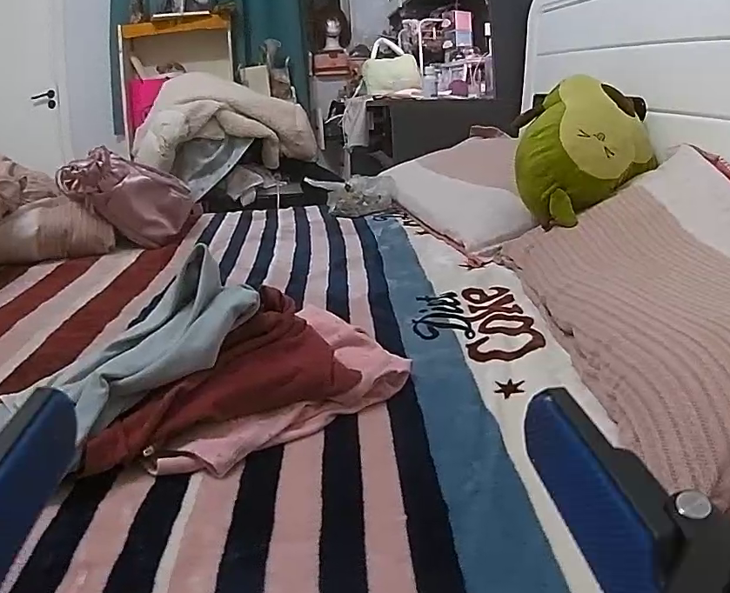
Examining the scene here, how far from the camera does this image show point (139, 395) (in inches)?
16.86

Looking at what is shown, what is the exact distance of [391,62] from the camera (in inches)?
79.78

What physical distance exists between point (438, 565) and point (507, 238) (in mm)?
689

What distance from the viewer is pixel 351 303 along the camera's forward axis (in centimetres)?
78.3

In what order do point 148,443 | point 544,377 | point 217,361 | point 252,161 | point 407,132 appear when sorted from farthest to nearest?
point 252,161
point 407,132
point 544,377
point 217,361
point 148,443

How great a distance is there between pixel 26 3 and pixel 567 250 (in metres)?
3.445

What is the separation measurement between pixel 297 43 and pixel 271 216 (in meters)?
1.860

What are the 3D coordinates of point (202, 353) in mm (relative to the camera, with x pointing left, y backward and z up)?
(139, -444, -51)

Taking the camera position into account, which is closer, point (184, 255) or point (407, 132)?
point (184, 255)

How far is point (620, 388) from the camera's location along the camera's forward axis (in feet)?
1.447

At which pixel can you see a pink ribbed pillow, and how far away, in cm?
(706, 337), 40.4 cm

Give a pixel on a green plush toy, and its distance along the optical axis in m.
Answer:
(584, 146), 0.795 m

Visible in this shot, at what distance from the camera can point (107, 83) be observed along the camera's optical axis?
9.023ft

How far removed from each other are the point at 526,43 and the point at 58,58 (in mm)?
2748

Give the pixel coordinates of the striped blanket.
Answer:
(305,563)

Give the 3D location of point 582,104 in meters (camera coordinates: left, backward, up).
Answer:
(-0.393, -0.845, 0.325)

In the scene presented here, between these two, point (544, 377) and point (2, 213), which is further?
point (2, 213)

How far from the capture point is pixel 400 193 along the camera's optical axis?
127.2 cm

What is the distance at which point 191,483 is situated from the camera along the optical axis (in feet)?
1.323

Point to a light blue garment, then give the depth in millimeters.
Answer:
[166, 337], 457 millimeters

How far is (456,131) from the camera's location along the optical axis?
5.119 feet
